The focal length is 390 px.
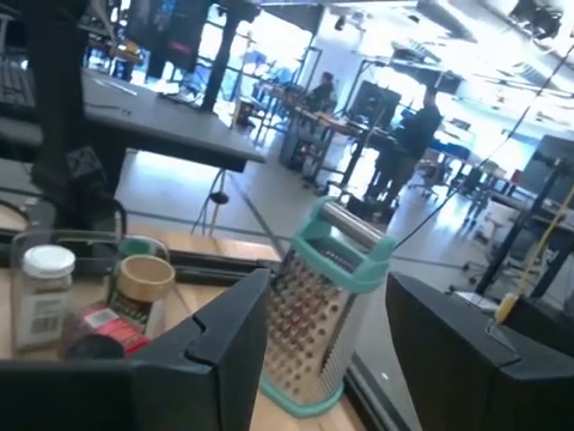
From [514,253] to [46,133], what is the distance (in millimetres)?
3483

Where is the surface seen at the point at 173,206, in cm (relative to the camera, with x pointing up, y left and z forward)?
(6.7, 85.2, 296.1)

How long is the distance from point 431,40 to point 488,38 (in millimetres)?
657

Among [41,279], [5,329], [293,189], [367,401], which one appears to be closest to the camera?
[41,279]

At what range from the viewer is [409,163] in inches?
178.90

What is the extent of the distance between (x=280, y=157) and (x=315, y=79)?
107.7 cm

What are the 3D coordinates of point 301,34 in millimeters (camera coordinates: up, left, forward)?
(2201, -185, 4706)

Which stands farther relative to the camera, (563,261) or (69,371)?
(563,261)

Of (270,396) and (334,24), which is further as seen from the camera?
(334,24)

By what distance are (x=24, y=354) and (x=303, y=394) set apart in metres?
0.314

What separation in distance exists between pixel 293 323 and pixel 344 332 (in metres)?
0.065

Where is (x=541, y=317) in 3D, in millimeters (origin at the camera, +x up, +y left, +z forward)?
(-567, -1409, 2082)

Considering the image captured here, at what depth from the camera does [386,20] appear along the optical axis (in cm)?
474.0

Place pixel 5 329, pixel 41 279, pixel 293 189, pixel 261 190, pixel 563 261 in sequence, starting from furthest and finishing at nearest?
1. pixel 293 189
2. pixel 261 190
3. pixel 563 261
4. pixel 5 329
5. pixel 41 279

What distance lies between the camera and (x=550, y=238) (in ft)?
8.169

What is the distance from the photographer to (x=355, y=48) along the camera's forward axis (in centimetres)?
482.5

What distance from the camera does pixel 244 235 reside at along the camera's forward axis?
3.075 meters

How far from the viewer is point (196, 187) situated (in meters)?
3.469

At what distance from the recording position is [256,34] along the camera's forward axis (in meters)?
4.636

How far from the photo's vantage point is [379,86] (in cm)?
463.8

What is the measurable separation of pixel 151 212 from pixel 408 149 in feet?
10.063

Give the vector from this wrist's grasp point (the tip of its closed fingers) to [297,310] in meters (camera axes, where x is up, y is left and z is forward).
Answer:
(-0.098, 0.001, 0.369)

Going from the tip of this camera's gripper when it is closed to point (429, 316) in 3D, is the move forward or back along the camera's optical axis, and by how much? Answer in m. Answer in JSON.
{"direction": "back", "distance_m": 0.030}

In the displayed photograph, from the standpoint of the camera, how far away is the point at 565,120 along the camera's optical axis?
428.4 cm

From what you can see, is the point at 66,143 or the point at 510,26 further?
the point at 510,26

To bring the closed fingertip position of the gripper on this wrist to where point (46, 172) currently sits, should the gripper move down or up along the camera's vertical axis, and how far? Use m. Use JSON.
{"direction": "up", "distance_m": 0.074}

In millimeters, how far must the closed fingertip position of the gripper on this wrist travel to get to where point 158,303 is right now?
377
